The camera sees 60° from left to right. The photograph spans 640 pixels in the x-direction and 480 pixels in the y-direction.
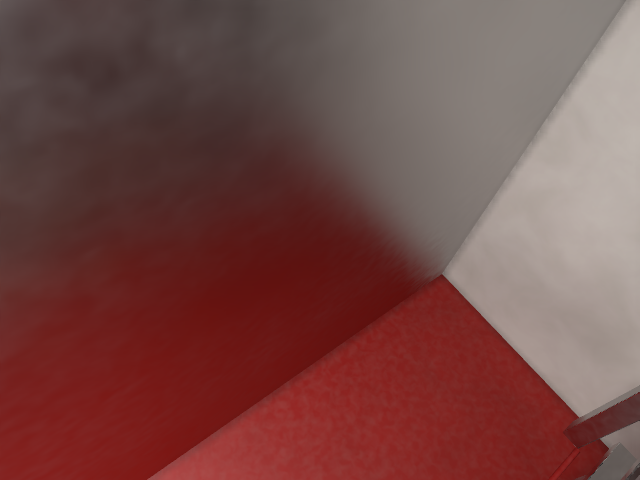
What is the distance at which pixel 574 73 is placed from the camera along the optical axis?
224.0cm

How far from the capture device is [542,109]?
232.4 cm

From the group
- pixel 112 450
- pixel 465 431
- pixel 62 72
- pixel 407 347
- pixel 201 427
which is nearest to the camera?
pixel 62 72

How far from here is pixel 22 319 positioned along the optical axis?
1.098 meters

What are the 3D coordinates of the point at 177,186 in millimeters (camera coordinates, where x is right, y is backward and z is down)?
(-286, -1103, -107)

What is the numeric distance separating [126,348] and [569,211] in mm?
2072

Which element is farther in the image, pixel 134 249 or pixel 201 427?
pixel 201 427

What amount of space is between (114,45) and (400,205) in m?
1.424

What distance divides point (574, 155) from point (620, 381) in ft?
4.032

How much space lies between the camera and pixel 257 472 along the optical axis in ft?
8.953

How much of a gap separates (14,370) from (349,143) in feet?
3.122

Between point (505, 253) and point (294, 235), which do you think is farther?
point (505, 253)

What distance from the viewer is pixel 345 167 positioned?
1527mm

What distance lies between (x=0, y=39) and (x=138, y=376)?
3.975ft

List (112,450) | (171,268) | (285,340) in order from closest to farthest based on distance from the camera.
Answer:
(171,268) → (112,450) → (285,340)

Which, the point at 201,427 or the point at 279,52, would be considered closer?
the point at 279,52

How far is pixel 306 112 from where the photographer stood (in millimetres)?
1204

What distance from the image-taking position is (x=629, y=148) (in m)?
2.229

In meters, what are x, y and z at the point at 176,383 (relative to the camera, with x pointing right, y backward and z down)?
(-0.502, -1.925, 0.502)

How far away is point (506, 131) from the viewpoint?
2.228 metres

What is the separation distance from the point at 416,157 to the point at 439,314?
1.808 meters

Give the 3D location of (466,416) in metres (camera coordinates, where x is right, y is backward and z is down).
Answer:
(0.816, -3.067, 0.983)

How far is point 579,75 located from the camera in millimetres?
2257
